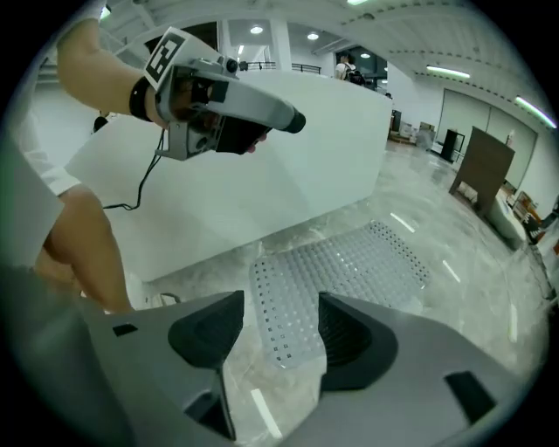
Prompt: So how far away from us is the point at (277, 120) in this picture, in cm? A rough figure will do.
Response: 9

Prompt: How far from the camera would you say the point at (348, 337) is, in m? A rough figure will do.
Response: 0.05

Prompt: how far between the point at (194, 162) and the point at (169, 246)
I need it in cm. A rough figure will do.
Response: 33

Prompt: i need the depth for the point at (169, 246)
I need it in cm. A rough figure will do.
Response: 42

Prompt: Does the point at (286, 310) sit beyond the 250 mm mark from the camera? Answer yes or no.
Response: Yes

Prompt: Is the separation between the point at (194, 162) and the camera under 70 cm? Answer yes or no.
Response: Yes

